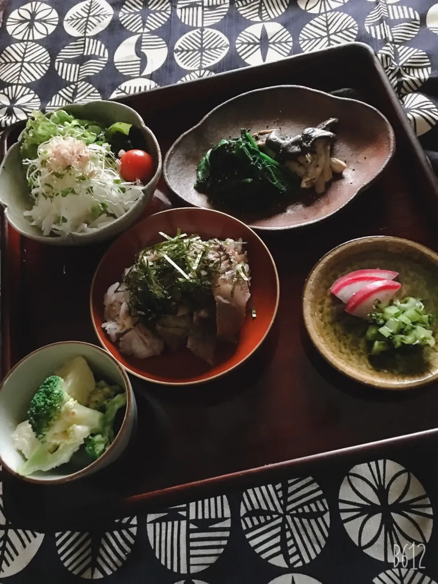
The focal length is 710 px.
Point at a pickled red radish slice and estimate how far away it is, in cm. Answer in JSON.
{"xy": [362, 275], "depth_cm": 47.2}
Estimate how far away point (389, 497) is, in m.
0.514
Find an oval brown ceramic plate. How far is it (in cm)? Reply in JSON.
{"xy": [291, 118], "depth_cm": 57.2}
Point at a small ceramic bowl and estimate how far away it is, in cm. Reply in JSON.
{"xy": [183, 358], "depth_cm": 48.5}
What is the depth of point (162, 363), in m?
0.483
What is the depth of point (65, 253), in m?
0.539
